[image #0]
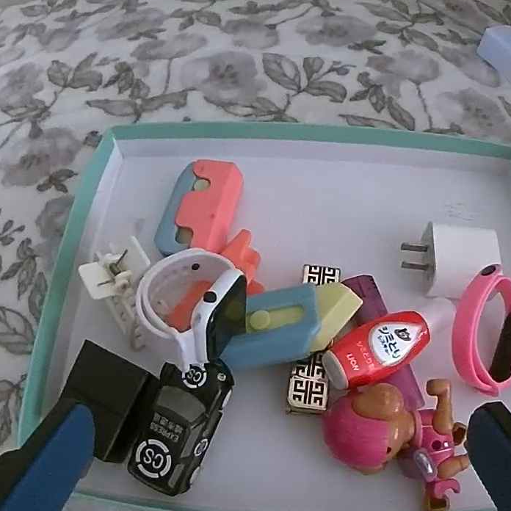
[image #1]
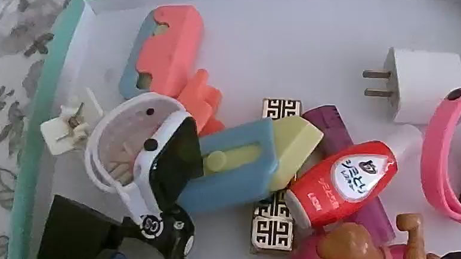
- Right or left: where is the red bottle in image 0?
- Right
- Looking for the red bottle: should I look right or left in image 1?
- Right
